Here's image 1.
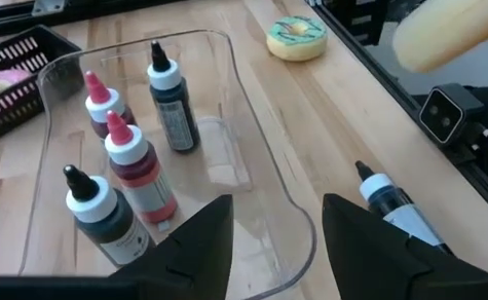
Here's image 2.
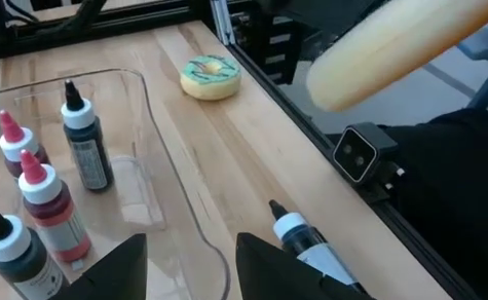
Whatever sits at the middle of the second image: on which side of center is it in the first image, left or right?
right
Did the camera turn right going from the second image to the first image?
no
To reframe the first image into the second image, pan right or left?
right
